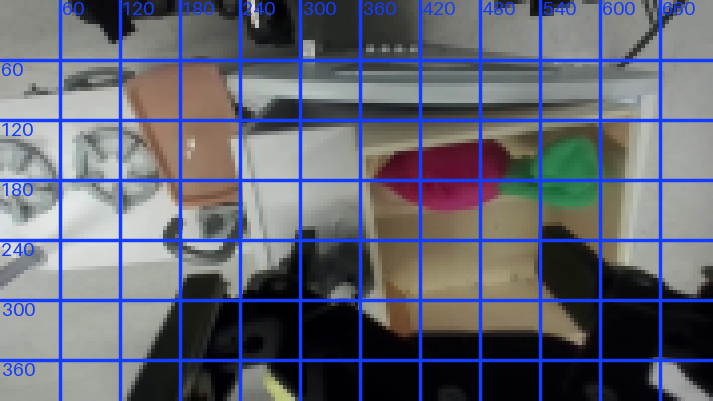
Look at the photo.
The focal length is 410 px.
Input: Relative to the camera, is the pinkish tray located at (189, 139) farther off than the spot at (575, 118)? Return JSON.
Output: {"estimate": true}
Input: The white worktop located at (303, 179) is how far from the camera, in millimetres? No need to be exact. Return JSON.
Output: {"estimate_mm": 265}
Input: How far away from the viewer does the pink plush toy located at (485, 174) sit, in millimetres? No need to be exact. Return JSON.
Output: {"estimate_mm": 202}
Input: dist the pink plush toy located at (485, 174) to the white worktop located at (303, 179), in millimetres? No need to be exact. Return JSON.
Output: {"estimate_mm": 117}
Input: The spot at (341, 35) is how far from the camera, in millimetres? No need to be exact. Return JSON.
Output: {"estimate_mm": 991}
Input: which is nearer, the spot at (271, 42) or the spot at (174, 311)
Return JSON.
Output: {"estimate": "spot at (174, 311)"}
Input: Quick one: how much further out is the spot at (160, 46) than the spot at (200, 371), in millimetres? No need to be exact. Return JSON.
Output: {"estimate_mm": 944}
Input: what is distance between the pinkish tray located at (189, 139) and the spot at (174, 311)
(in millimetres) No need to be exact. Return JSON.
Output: {"estimate_mm": 594}
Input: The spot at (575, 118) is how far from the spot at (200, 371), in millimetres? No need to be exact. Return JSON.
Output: {"estimate_mm": 187}
